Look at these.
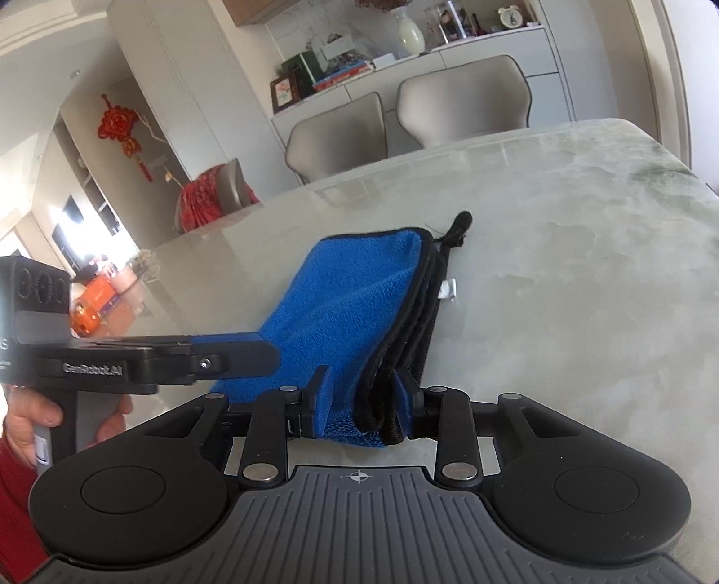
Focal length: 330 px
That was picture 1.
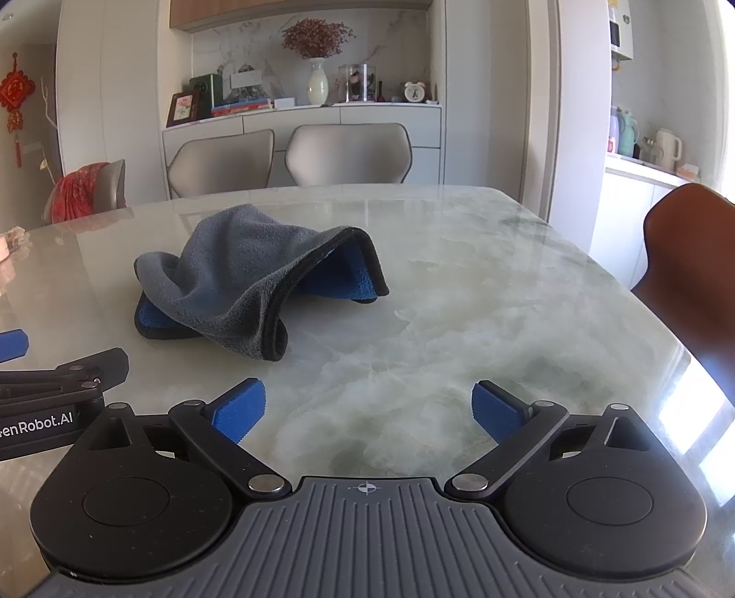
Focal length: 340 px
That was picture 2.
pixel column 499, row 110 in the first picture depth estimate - 891 millimeters
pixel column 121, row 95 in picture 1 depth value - 2274 millimeters
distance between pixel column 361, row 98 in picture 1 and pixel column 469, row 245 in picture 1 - 1065 millimeters
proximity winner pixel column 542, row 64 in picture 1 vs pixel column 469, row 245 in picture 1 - pixel column 469, row 245 in picture 1
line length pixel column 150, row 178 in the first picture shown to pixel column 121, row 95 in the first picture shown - 1013 millimeters
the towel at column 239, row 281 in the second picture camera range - 250 millimeters
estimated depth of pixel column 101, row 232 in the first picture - 2716 millimeters
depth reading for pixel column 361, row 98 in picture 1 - 1086 millimeters
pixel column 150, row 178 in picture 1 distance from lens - 2736 millimeters
